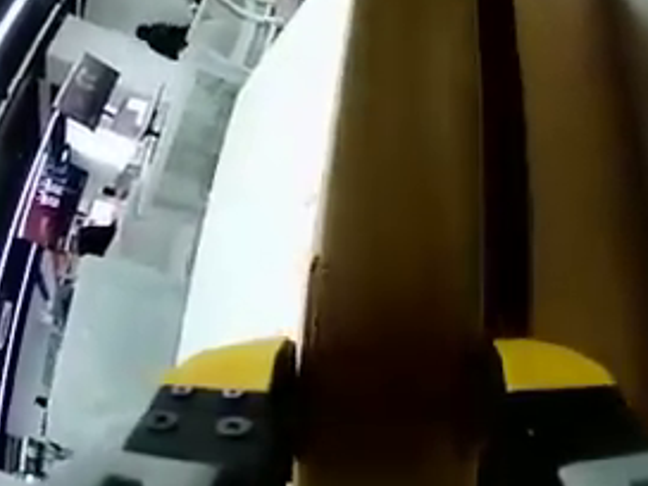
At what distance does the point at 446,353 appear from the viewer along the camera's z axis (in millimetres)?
121

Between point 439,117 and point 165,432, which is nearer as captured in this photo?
point 165,432

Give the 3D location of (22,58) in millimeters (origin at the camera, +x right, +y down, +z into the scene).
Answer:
(-3483, -1830, 4644)

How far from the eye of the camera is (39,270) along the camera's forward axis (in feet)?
17.341

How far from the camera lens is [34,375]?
5009 millimetres

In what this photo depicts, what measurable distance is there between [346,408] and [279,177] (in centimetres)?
57.2

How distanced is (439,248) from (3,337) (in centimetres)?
635.4

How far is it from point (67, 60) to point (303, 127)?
5.762 metres

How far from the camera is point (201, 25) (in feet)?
9.390

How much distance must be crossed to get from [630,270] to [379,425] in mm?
131

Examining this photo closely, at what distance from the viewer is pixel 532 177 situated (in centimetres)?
15.9

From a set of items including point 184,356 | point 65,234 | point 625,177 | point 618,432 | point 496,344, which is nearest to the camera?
point 618,432

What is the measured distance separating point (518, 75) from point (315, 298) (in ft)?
0.373

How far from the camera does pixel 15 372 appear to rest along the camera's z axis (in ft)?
16.184

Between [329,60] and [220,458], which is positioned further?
[329,60]

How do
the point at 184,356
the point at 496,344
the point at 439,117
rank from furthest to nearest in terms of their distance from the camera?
the point at 184,356 → the point at 439,117 → the point at 496,344

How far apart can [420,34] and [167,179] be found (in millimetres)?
1181

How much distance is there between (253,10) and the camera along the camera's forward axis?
10.520 ft

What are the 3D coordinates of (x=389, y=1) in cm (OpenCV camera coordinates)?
(2.0, -7.7, 14.6)

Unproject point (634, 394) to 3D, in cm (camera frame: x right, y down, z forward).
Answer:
(11.7, 6.7, 16.4)

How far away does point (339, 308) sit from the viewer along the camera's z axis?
0.124 m

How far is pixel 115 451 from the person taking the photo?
7.6 cm

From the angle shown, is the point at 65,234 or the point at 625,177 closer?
the point at 625,177
